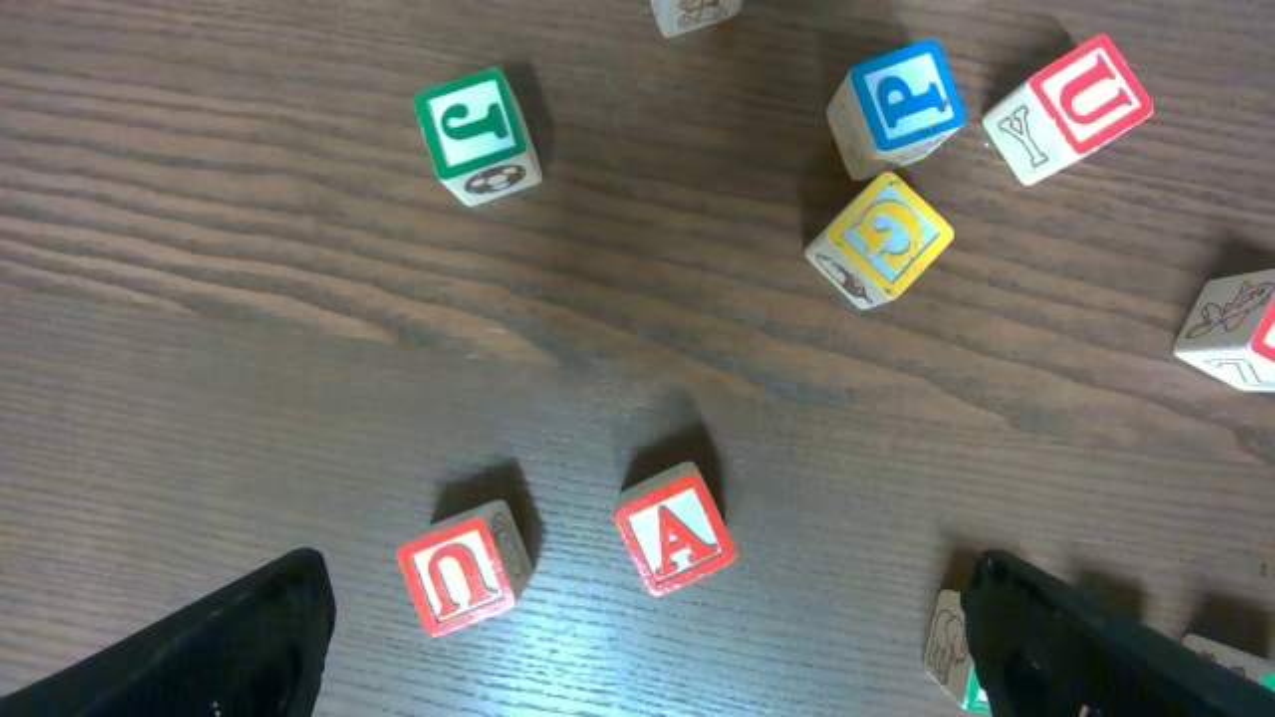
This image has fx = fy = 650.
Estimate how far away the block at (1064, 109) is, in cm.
20.1
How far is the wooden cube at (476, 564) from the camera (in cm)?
20.2
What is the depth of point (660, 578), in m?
0.20
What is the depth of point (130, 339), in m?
0.23
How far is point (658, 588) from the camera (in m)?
0.20
